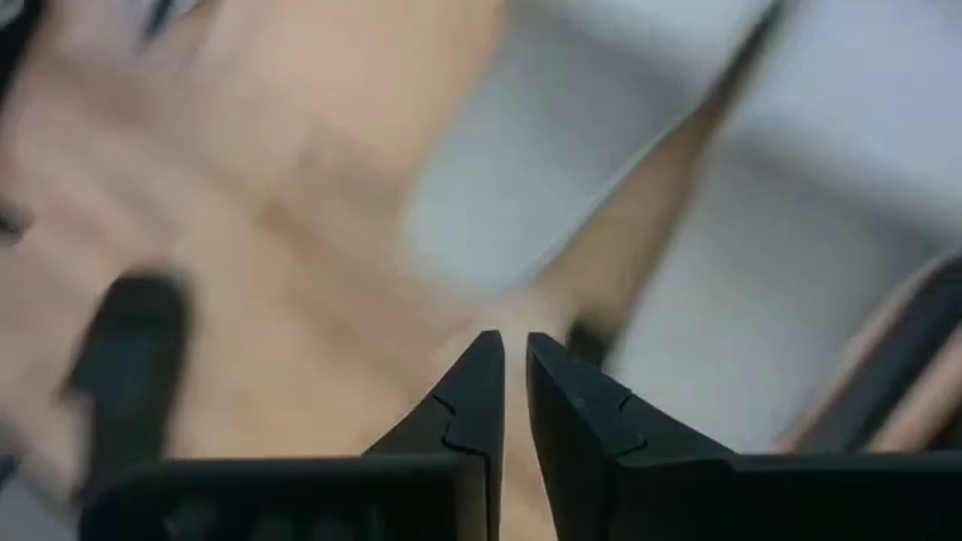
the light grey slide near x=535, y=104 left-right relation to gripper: Right
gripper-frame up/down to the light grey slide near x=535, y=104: Up 0.044 metres
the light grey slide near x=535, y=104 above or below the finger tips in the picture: Above
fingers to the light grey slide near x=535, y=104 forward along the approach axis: 0.294 metres
